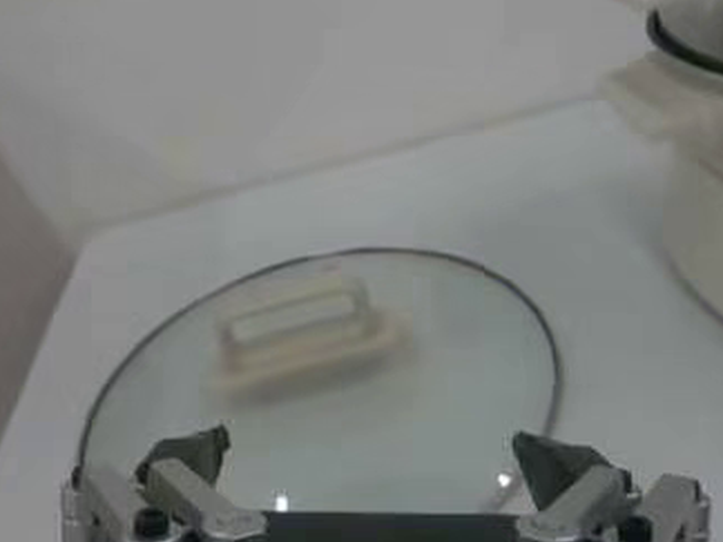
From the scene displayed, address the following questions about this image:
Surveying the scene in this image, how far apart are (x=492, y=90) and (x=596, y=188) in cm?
17.6

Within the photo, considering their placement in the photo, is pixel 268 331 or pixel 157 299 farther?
pixel 157 299

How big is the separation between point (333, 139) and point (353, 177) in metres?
0.051

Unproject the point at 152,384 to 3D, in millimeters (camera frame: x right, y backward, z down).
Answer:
(-135, -470, 73)

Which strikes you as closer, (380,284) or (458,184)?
(380,284)

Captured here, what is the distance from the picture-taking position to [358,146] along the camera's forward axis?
2.285 ft

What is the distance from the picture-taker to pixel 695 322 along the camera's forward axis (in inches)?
16.30

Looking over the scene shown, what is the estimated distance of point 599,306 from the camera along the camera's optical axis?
444mm

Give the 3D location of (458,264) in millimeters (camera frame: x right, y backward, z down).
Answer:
(67, -508, -5)

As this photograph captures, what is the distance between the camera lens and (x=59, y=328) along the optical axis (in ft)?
1.820

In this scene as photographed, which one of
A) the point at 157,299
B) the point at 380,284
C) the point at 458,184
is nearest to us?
the point at 380,284

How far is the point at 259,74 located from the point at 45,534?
16.59 inches

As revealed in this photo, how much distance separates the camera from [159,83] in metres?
0.650

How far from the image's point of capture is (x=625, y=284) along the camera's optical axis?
456mm

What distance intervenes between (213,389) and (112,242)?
0.268 m

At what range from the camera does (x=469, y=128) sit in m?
0.696

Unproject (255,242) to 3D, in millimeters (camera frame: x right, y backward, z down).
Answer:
(-88, -603, -24)

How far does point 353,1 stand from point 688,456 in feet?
1.507

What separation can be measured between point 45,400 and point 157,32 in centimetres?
32.7

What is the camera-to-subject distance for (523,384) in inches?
15.85

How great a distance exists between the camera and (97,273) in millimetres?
618

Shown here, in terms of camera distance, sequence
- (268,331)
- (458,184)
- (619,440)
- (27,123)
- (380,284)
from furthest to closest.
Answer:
(27,123), (458,184), (380,284), (268,331), (619,440)

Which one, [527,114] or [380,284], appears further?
[527,114]
